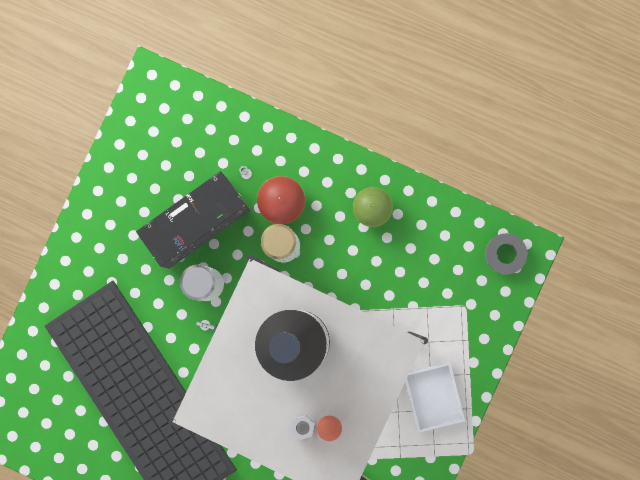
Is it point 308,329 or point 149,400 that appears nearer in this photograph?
point 308,329

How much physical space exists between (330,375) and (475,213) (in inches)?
24.02

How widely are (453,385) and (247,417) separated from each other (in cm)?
58.2

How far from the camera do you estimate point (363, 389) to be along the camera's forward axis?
5.405ft

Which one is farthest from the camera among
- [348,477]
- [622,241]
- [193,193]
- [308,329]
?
[622,241]

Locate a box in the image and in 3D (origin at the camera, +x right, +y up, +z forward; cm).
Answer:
(193, 221), at (-19.2, 2.8, 208.8)

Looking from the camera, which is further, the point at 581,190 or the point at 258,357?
the point at 581,190

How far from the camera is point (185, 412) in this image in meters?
1.65

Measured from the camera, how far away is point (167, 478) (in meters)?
2.15

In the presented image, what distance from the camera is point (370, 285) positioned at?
7.132 feet

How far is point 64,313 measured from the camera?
2.17 m

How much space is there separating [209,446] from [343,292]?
0.32m

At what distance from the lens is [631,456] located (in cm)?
287.9

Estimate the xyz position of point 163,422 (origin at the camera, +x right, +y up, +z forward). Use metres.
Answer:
(-0.246, -0.286, 2.155)

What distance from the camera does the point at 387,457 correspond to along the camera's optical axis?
7.081ft

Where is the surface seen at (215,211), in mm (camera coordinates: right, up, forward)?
(-159, 43, 2088)

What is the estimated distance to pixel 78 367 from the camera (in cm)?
216.4

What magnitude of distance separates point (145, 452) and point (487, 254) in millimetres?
620
